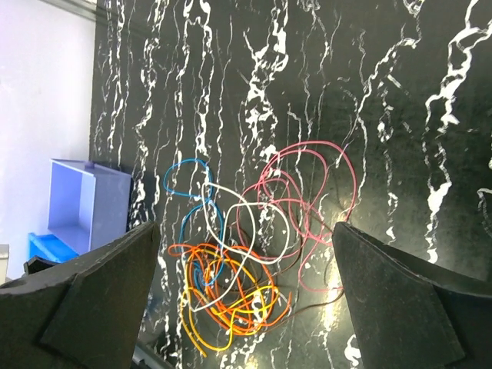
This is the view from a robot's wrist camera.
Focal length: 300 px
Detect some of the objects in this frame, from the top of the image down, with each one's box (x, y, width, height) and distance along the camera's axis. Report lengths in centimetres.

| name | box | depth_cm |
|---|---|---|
| red cable | [242, 141, 115, 151] | 38.6 |
| blue plastic bin | [48, 159, 83, 95] | 71.1 |
| blue plastic bin | [28, 233, 50, 30] | 60.3 |

